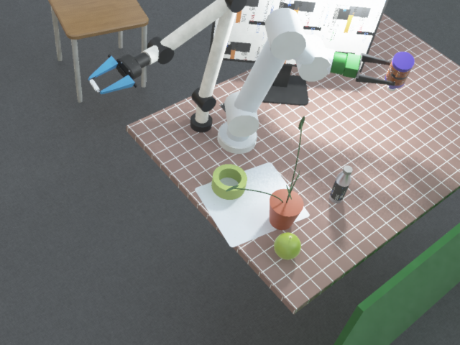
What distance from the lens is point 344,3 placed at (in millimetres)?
2006

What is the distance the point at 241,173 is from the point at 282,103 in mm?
445

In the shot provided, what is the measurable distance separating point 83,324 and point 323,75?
1420 mm

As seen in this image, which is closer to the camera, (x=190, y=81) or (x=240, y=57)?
(x=240, y=57)

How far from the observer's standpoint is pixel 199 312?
2.533 meters

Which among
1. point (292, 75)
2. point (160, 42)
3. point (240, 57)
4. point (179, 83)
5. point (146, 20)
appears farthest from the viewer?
point (179, 83)

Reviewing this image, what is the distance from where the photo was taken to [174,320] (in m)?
2.495

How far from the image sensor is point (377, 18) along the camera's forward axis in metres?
2.052

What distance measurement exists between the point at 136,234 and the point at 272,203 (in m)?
1.121

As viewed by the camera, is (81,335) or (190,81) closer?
(81,335)

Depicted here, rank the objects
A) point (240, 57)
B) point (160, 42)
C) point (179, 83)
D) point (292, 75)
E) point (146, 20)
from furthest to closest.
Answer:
1. point (179, 83)
2. point (146, 20)
3. point (292, 75)
4. point (240, 57)
5. point (160, 42)

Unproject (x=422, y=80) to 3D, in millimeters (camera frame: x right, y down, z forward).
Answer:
(810, -386, 2454)

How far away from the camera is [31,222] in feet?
8.937

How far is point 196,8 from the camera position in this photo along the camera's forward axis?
398.0 centimetres

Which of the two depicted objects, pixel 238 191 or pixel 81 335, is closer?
pixel 238 191

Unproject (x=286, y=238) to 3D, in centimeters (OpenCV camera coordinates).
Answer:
(17.0, 20.0, 175.5)

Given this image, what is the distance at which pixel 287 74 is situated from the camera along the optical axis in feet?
7.400

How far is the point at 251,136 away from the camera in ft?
6.802

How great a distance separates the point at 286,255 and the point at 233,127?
0.481 m

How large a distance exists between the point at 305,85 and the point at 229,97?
1.489 feet

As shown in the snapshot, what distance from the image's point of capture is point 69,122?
124.43 inches

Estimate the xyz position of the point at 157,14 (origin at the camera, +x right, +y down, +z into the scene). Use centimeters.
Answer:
(-48.2, -105.2, 388.5)

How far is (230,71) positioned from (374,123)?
152.7 cm
